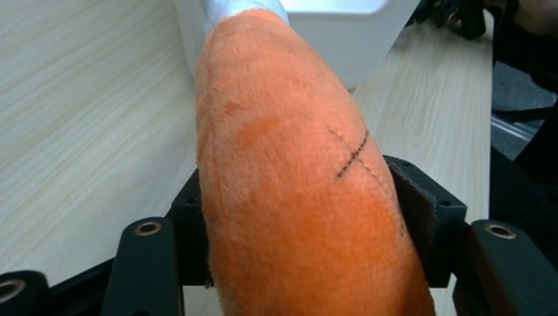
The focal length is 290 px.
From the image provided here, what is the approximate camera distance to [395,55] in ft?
1.04

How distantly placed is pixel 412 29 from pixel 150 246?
39.3cm

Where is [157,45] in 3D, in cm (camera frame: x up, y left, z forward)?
(10.4, 11.3, 26.3)

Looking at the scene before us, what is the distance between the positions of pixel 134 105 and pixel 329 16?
16.0cm

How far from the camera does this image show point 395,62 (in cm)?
31.1

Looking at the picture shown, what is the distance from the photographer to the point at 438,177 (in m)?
0.24

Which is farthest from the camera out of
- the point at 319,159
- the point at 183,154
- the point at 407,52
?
the point at 407,52

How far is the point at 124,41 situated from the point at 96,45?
0.02 meters

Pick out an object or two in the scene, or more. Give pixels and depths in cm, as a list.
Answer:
- drumstick (290, 183): 5.8 cm
- bin (342, 40): 20.5 cm

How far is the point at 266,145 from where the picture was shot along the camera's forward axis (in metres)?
0.06

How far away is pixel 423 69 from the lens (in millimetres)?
314

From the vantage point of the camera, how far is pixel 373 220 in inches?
2.37

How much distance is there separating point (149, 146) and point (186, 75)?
77 millimetres

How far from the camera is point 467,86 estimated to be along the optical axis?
31.2 centimetres

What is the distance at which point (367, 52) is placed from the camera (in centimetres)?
22.2

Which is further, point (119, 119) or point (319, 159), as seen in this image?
point (119, 119)

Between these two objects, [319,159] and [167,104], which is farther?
[167,104]

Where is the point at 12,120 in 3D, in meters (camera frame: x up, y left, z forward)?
(0.027, 0.188, 0.200)
